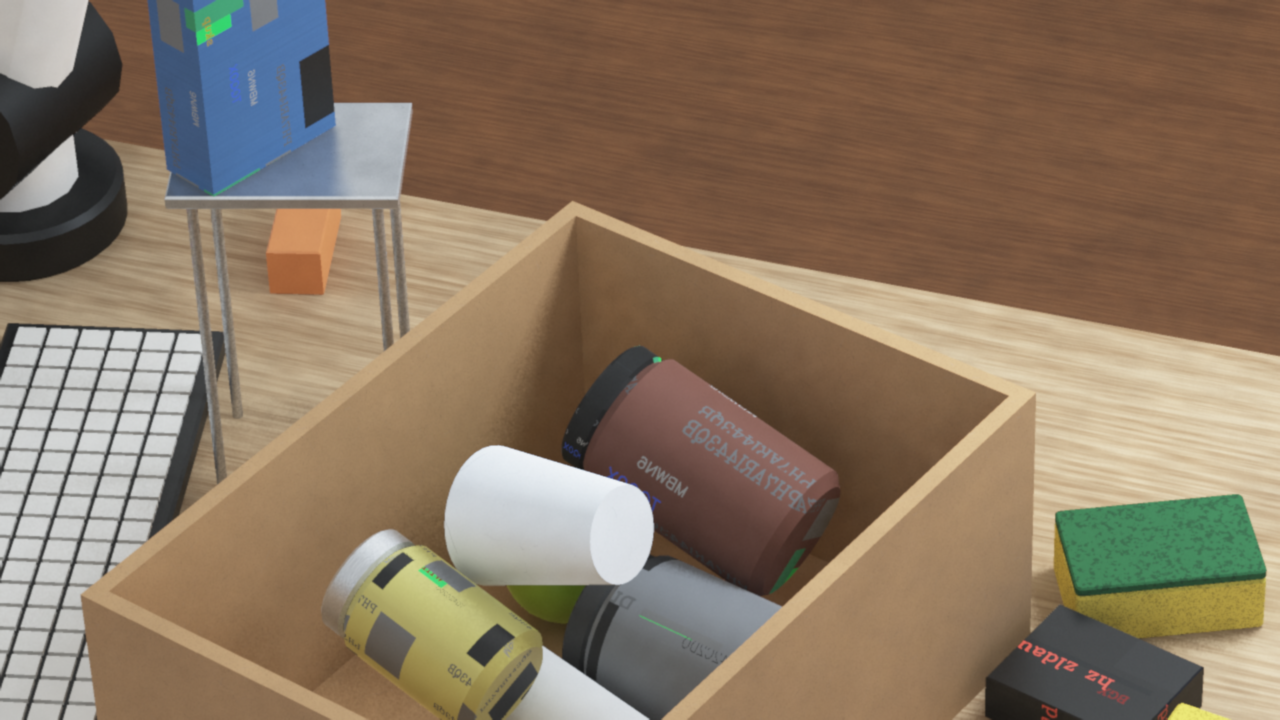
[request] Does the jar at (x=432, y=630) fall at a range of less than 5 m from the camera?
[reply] Yes.
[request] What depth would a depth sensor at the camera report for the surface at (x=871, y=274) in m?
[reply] 3.99
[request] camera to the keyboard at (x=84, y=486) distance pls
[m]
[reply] 2.65
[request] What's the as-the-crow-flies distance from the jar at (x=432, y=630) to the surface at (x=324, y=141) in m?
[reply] 0.33
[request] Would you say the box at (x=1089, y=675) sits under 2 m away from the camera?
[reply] No.
